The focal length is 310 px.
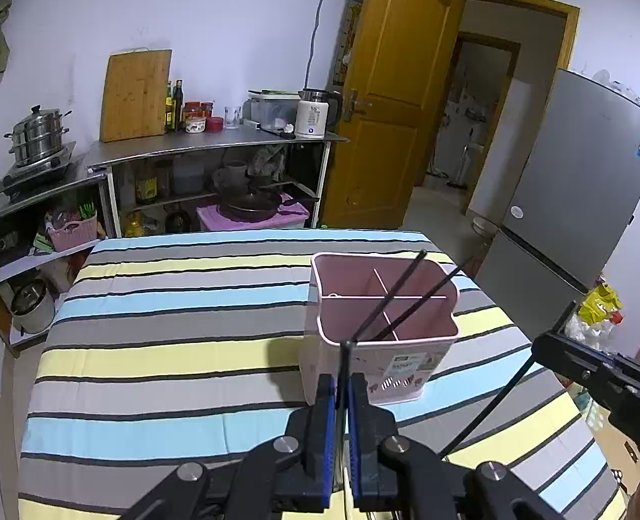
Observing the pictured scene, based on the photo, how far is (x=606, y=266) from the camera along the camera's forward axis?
3.270 ft

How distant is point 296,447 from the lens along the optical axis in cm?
7.3

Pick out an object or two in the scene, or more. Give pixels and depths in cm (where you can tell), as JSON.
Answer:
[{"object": "yellow door", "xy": [394, 106], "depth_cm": 168.6}, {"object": "striped tablecloth", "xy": [167, 359], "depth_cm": 32.6}, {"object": "pink divided utensil holder", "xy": [397, 367], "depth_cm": 29.2}, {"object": "single black chopstick", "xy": [345, 359]}, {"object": "grey fridge", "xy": [571, 182], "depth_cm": 86.7}]

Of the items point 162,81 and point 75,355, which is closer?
point 75,355

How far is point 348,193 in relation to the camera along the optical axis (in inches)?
73.39

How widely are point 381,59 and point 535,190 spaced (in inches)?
41.68

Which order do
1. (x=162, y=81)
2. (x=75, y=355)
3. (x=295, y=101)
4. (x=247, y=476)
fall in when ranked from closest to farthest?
(x=247, y=476) → (x=75, y=355) → (x=162, y=81) → (x=295, y=101)

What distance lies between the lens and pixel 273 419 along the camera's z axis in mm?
290

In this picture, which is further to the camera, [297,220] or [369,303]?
[297,220]

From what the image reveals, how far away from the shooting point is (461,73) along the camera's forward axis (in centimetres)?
304.6

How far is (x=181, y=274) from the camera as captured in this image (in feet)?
1.534

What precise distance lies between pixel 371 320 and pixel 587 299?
137.3 cm

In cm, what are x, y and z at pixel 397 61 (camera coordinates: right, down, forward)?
(41.6, -116.3, 149.8)

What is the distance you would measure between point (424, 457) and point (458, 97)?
13.813 ft

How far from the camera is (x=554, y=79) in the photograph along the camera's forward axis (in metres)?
0.799

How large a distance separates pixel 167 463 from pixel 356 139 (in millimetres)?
1724

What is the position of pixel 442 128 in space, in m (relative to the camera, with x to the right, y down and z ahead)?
(1.461, -1.665, 3.398)

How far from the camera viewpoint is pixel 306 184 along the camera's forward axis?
1723 millimetres
